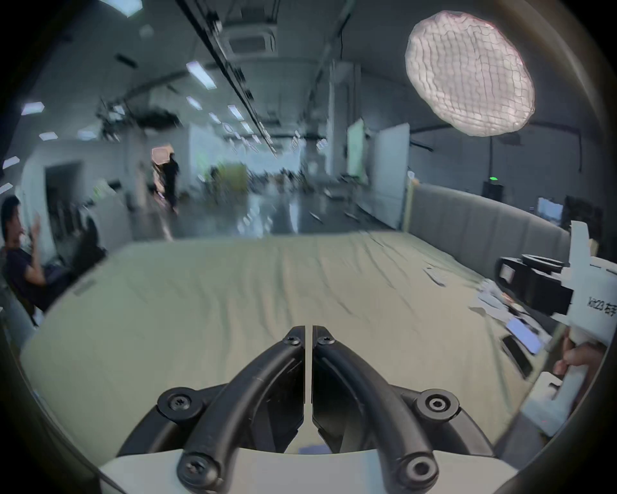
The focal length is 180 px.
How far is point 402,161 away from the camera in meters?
2.428

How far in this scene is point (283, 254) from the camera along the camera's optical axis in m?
0.806

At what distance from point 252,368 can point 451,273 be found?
0.874 meters

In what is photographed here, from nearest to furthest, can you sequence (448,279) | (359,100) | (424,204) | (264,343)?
(264,343) < (448,279) < (424,204) < (359,100)

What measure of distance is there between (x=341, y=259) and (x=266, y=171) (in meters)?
6.600

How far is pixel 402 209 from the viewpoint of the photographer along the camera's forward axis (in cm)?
259.1

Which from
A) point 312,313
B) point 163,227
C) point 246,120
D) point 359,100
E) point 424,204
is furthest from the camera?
point 246,120

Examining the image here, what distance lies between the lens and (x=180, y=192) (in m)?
5.439

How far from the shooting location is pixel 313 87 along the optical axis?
16.409 ft

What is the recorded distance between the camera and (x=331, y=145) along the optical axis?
17.233ft

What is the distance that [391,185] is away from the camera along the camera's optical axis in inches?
111.49

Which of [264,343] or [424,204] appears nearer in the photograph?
[264,343]

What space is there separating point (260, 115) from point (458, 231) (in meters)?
7.649

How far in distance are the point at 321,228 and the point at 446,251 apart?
7.280ft

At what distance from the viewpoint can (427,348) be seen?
13.19 inches

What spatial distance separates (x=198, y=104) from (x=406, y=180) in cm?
762.5

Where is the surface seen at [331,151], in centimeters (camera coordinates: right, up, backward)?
(71.7, 306.8, -532.6)

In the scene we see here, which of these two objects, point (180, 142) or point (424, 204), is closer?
point (424, 204)

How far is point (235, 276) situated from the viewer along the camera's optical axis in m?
0.619

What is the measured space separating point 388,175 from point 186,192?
6.437 meters

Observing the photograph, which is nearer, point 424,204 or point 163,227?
point 424,204

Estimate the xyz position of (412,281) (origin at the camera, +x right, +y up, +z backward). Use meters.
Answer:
(0.385, -0.126, -0.606)

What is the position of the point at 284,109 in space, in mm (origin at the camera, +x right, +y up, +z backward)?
(-940, 5377, -5793)
